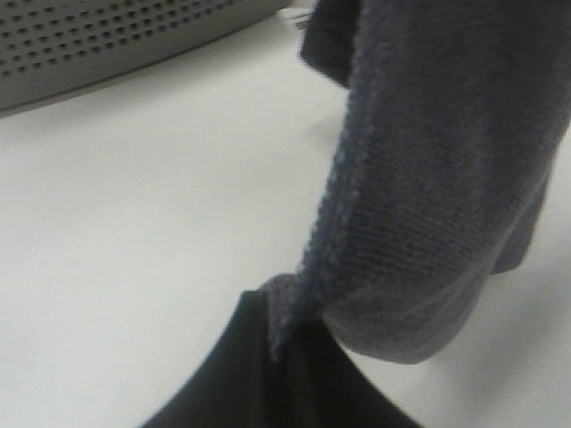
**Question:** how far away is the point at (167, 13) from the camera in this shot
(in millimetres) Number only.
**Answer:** 390

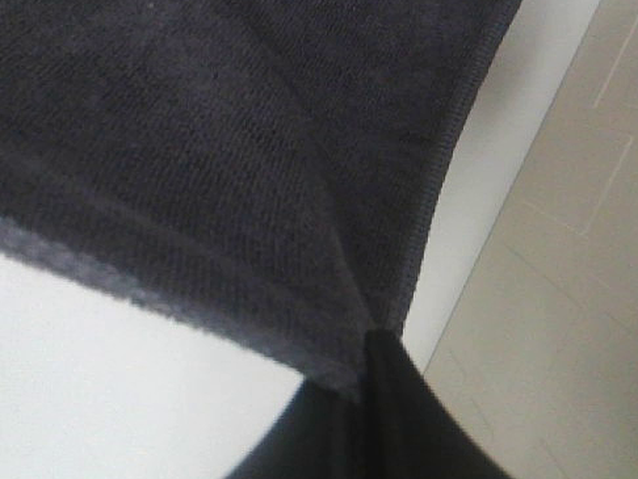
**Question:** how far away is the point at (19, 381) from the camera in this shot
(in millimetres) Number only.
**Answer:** 249

